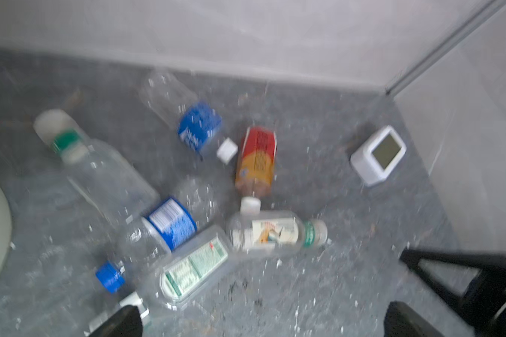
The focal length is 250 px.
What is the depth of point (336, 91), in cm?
64.3
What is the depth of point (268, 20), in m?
0.466
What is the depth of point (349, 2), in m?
0.476
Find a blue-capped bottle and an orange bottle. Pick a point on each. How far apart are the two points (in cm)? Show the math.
Blue-capped bottle: pixel (160, 231), depth ~ 29.7 cm
Orange bottle: pixel (255, 165), depth ~ 38.8 cm
Gap in the image plane ~ 13.3 cm
Depth gap = 38.8 - 29.7 = 9.1 cm
Straight-line distance = sqrt(gap in the image plane**2 + depth gap**2) = sqrt(13.3**2 + 9.1**2) = 16.1 cm
